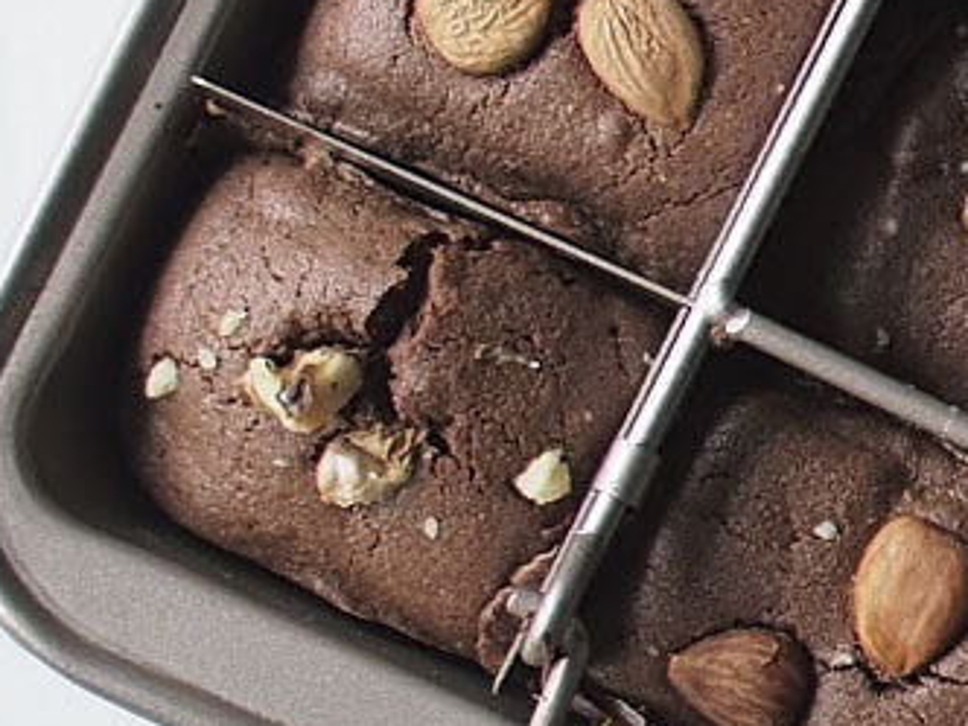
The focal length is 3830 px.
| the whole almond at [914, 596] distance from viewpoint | 19.0 inches |
